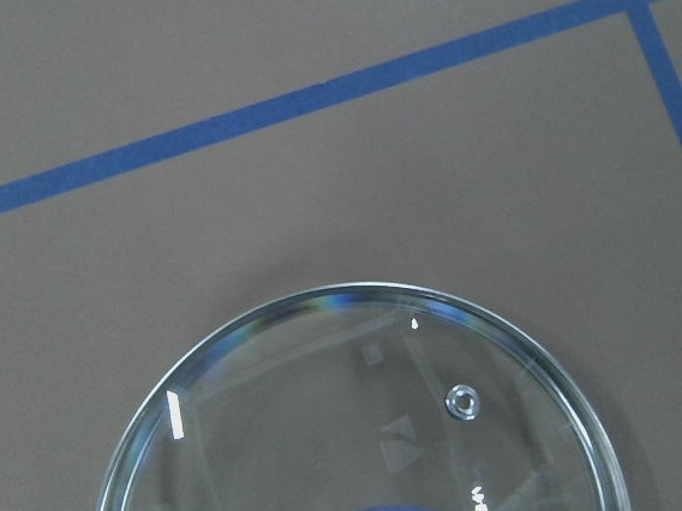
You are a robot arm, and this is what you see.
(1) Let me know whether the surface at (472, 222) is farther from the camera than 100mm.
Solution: Yes
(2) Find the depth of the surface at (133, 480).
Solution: 201mm
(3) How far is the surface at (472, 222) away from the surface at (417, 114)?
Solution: 48mm
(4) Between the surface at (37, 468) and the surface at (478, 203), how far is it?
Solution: 191mm
